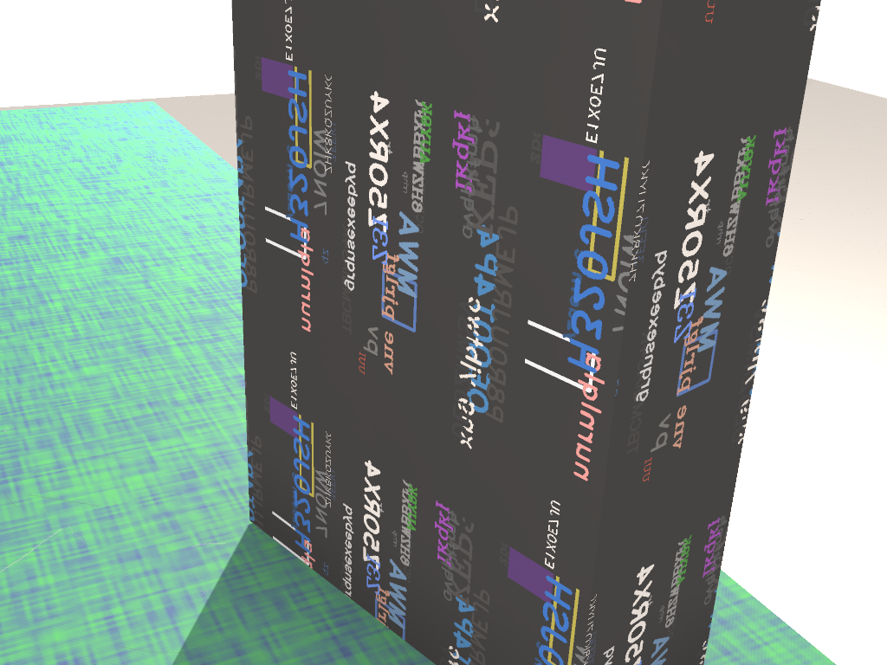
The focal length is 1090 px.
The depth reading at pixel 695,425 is 10.7 in.
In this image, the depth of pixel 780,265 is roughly 120.6 in.
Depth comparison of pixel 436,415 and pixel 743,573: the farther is pixel 743,573.
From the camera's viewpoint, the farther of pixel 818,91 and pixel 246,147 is pixel 818,91.
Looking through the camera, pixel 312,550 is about 14.1 in away.
